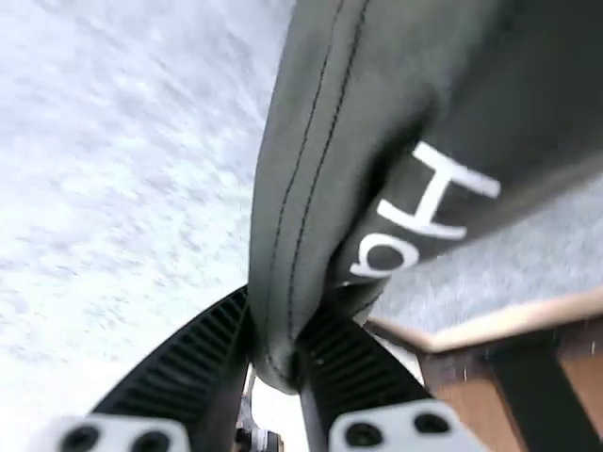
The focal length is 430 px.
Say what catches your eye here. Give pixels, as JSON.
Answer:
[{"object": "folded fabric", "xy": [396, 123]}]

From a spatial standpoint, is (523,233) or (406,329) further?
(406,329)

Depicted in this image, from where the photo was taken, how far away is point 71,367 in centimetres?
25.4

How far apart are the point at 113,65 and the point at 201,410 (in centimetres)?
11.3

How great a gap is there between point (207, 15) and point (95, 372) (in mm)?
218

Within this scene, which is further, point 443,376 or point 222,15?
point 443,376

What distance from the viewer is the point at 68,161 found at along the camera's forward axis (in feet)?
0.54

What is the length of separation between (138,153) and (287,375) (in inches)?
3.96

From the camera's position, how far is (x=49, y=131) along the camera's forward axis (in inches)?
6.14

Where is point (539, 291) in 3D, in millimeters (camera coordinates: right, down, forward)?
(134, 37, 233)

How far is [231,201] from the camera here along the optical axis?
18.2 cm

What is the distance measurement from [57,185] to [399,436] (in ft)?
0.51

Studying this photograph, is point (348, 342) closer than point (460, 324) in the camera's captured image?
Yes

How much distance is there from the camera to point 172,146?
0.16m

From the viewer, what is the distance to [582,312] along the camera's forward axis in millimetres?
248

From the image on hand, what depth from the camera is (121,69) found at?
0.14m

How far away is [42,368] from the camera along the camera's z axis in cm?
25.3

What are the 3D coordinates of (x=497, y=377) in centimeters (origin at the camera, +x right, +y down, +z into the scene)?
(13.1, 9.8, 27.4)
